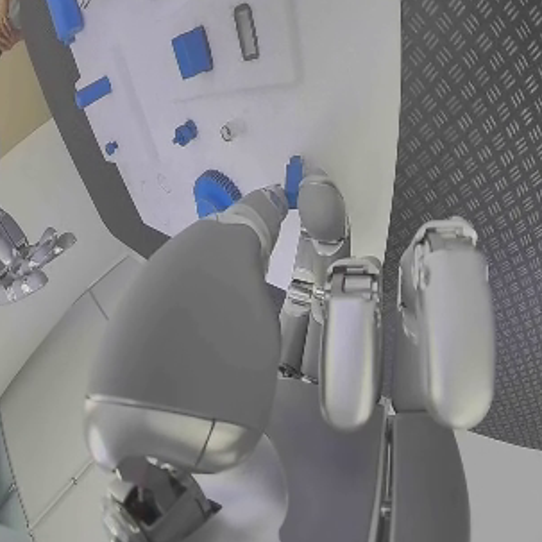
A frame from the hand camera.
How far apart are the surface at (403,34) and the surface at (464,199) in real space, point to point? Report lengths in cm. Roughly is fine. 8 cm
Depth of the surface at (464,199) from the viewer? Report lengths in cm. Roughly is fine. 11 cm
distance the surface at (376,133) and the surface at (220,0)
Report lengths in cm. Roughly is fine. 10 cm
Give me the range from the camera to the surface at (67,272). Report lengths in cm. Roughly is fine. 124 cm
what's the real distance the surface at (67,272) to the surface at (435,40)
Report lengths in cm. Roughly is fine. 183 cm
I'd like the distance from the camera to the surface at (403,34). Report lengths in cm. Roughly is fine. 8 cm
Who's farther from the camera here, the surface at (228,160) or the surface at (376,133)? the surface at (228,160)
